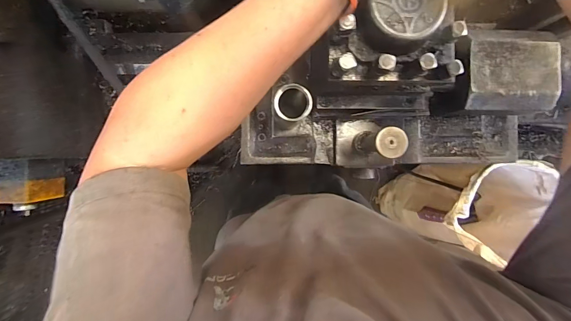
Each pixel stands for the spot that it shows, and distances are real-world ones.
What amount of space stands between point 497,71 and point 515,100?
50mm

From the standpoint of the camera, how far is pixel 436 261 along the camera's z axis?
0.26 meters

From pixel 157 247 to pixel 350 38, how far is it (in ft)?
0.97

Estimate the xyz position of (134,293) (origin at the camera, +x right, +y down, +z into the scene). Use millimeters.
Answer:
(-97, 85, 215)

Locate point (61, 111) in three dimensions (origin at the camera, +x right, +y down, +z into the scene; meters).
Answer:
(-0.337, -0.074, 0.495)

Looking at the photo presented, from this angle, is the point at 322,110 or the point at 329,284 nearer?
the point at 329,284

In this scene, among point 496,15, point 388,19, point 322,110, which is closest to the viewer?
point 388,19

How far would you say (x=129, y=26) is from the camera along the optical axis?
2.078 ft

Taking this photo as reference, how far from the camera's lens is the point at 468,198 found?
927mm

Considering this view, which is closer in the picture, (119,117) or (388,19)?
(119,117)

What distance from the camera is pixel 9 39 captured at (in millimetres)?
394

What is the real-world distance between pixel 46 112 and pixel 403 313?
511mm

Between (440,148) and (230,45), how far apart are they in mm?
451

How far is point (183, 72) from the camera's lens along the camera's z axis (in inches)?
9.58

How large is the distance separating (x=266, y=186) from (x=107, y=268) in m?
1.19

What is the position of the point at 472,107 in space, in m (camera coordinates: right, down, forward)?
(0.272, -0.077, 0.477)

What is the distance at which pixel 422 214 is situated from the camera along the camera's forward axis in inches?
43.48

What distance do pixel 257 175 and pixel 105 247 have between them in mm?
1171

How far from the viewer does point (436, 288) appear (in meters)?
0.23

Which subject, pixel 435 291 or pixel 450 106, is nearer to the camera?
pixel 435 291

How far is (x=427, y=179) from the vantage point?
1.20 metres

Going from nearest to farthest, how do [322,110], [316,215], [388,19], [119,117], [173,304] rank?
[173,304] < [119,117] < [388,19] < [316,215] < [322,110]

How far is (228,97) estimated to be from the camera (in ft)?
0.85
